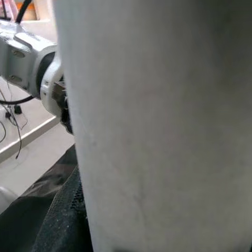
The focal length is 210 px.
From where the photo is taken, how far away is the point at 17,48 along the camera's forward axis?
0.214m

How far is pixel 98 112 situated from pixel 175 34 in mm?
23

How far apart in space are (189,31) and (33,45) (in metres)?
0.212

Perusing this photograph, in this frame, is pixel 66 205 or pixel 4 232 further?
pixel 4 232

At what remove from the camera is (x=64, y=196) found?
69mm

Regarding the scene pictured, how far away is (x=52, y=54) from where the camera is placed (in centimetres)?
21.0

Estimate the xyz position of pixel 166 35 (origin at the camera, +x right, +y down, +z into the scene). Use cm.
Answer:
(0.8, -1.7, 3.9)

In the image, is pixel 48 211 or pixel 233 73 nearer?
pixel 233 73

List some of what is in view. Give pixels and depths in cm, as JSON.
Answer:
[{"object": "leg", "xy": [173, 126], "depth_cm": 4.6}]

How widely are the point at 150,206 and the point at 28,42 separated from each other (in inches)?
8.56

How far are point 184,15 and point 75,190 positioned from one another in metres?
0.059

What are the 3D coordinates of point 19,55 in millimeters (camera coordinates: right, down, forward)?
(-108, -71, 216)

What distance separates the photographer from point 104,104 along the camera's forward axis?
1.90 inches

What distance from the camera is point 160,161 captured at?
0.050 meters

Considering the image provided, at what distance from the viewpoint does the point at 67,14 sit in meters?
0.044

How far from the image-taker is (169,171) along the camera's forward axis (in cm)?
5.0

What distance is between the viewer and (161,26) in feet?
0.128

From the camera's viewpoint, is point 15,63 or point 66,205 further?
point 15,63
